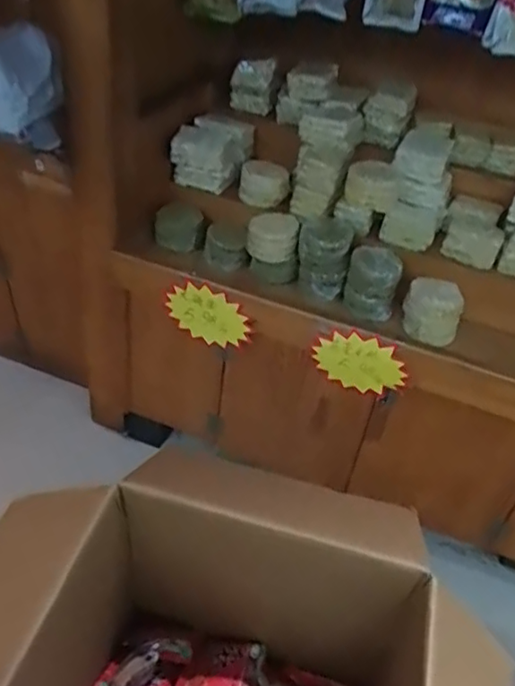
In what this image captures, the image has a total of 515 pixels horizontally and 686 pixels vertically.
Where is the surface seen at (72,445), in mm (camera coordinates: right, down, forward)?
(-561, 311, 1824)

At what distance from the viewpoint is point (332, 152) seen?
54.34 inches

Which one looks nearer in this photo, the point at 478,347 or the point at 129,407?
the point at 478,347

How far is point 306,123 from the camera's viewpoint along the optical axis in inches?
54.74

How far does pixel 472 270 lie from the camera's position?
133.6cm

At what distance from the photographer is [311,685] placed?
2.306 feet

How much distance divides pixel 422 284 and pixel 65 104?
0.94 meters

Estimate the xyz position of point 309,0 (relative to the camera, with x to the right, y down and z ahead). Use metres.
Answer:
(0.117, -0.771, 1.318)

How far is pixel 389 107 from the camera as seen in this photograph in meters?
1.45

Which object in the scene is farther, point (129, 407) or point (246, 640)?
point (129, 407)

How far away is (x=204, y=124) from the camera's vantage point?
57.36 inches

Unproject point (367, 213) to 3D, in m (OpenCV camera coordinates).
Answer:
(0.247, -0.291, 1.331)

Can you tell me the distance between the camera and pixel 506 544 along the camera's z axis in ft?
4.88

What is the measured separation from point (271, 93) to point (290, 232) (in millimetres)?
437

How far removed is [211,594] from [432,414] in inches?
30.35

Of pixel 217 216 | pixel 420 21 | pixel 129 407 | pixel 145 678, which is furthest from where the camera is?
pixel 129 407

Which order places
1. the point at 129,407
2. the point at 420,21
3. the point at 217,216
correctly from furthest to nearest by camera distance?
the point at 129,407
the point at 217,216
the point at 420,21

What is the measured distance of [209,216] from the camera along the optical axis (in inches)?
60.47

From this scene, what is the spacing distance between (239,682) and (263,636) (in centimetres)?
5.9

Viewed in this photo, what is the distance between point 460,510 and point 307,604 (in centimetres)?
94.4

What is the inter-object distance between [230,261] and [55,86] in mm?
569

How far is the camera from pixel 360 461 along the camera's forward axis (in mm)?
1467
